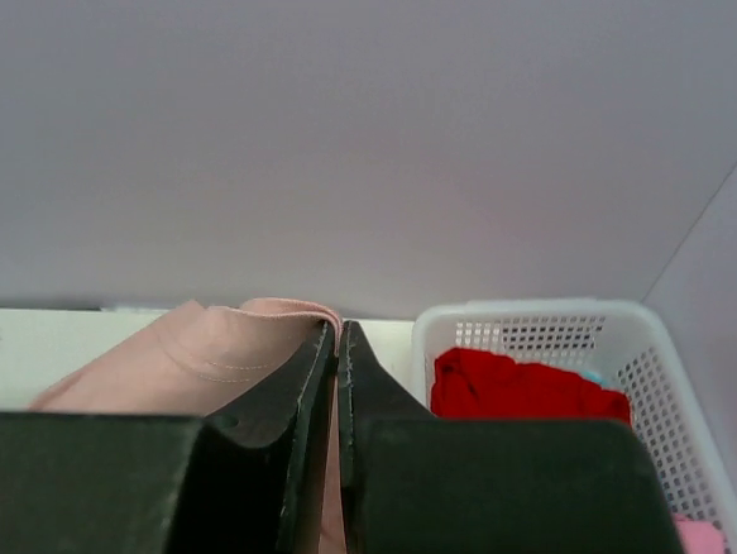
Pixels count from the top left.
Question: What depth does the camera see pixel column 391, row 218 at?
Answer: The depth of pixel column 391, row 218 is 0.528 m.

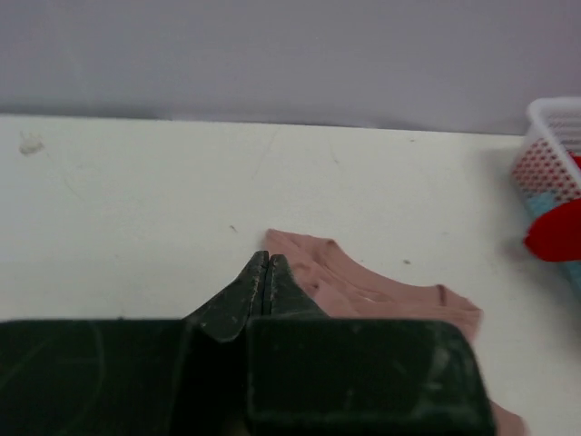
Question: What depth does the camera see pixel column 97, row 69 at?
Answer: The depth of pixel column 97, row 69 is 0.416 m.

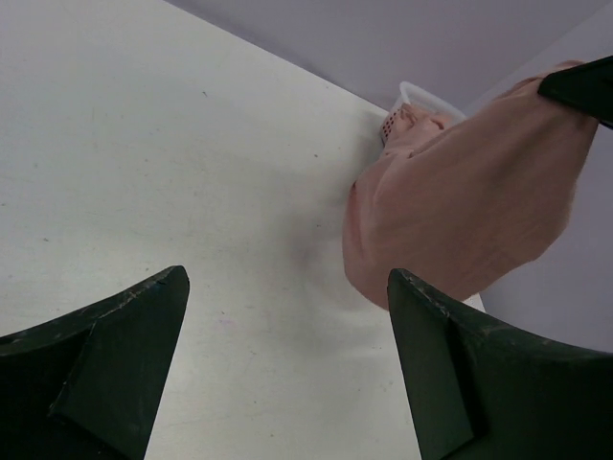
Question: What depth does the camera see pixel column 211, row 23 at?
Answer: The depth of pixel column 211, row 23 is 0.642 m.

